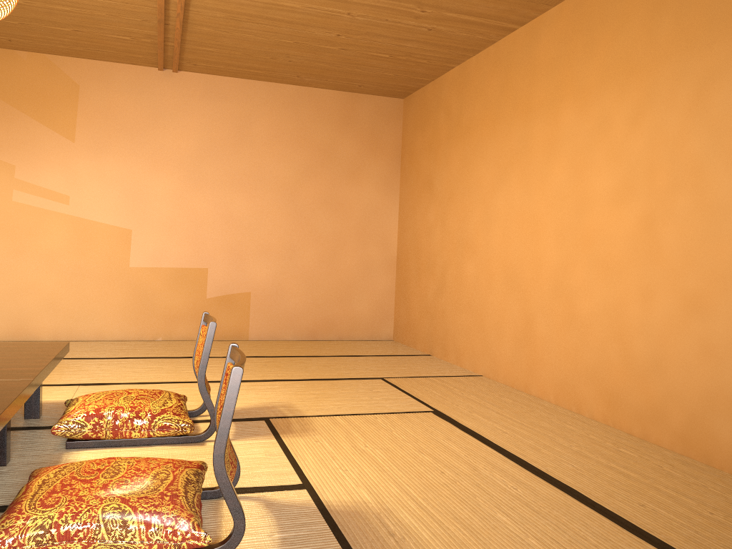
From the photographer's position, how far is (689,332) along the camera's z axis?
2.94 meters

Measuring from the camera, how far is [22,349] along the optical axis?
299cm

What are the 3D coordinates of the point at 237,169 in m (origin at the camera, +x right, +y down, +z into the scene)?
(-1.22, -1.12, 6.05)

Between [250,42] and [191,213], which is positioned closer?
[250,42]

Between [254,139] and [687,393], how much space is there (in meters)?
4.48

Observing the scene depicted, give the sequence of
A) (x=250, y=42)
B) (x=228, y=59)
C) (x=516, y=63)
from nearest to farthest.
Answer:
1. (x=516, y=63)
2. (x=250, y=42)
3. (x=228, y=59)

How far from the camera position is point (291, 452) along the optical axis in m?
2.76

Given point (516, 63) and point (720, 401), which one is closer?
point (720, 401)

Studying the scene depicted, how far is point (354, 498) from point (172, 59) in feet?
14.9

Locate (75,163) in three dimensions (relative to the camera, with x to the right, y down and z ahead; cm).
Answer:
(-257, -110, 561)

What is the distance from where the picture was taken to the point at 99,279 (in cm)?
573

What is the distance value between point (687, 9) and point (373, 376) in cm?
291

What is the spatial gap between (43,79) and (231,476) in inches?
195

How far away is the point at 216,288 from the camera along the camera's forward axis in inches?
238

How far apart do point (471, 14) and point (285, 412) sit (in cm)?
285

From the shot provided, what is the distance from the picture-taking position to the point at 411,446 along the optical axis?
2.92 metres

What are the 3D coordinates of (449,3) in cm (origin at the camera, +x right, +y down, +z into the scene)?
(53, -181, 406)

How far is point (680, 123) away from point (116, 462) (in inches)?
112

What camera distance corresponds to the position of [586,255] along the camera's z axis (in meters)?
3.67

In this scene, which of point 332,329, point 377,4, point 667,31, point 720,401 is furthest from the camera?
point 332,329

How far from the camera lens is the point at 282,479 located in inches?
95.4

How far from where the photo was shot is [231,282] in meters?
6.10

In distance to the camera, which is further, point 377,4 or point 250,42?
point 250,42
